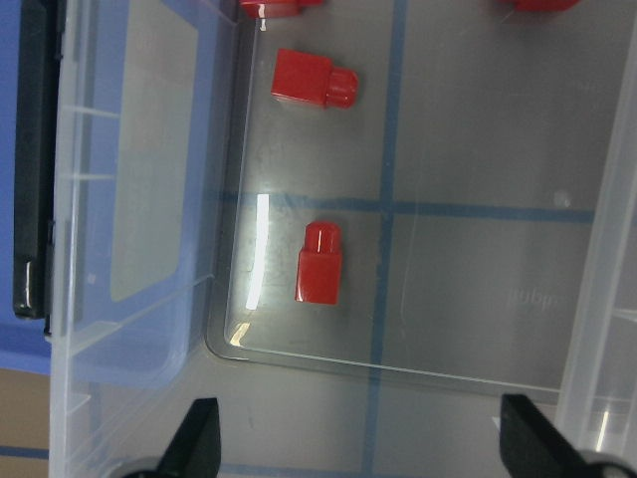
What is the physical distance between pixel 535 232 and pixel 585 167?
6.1 cm

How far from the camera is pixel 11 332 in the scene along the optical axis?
38.4 centimetres

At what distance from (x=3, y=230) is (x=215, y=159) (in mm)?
188

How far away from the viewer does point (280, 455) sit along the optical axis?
1.312 ft

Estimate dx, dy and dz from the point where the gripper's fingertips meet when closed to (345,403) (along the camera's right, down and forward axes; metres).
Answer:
(0.007, 0.081, 0.228)

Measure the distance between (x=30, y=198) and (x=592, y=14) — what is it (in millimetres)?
385

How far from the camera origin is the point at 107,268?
23.2 centimetres

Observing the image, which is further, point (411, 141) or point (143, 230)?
point (411, 141)

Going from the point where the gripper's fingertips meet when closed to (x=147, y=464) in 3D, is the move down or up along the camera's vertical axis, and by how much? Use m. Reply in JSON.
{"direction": "down", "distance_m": 0.090}

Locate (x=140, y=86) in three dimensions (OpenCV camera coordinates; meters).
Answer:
(-0.093, -0.078, 0.236)

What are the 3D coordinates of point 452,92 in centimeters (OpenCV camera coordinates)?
(9.8, -11.0, 34.7)

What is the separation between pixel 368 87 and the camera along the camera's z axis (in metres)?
0.349

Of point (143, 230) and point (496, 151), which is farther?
point (496, 151)

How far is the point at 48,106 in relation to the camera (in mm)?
216

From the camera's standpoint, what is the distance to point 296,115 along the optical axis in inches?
13.97

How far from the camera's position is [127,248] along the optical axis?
0.812 ft

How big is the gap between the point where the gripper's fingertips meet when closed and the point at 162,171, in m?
0.181

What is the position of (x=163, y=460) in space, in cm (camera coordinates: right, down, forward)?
(-3.9, 5.4, 11.2)

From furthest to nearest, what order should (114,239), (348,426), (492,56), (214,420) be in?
(348,426), (492,56), (114,239), (214,420)

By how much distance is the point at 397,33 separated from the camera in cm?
34.2

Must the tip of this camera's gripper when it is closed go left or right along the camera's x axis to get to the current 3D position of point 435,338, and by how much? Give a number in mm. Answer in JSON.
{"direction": "right", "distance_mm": 81}

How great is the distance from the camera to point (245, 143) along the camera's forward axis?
36.0 cm

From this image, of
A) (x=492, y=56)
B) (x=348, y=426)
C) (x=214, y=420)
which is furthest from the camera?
(x=348, y=426)

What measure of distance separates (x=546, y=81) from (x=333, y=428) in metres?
0.325

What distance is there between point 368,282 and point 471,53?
0.191 m

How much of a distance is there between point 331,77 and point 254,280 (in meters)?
0.169
